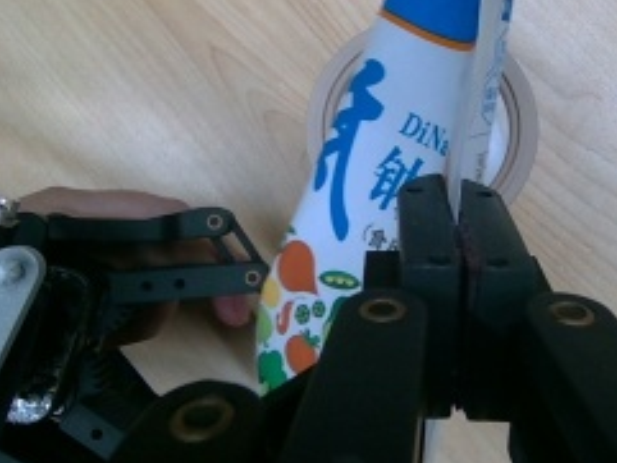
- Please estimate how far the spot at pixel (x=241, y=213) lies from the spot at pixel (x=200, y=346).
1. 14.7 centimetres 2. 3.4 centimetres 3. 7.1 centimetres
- 3.
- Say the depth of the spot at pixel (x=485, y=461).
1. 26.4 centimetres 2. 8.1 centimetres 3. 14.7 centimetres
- 1.
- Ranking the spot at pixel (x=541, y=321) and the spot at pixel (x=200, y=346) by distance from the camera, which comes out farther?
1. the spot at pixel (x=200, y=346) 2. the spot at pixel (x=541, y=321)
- 1.
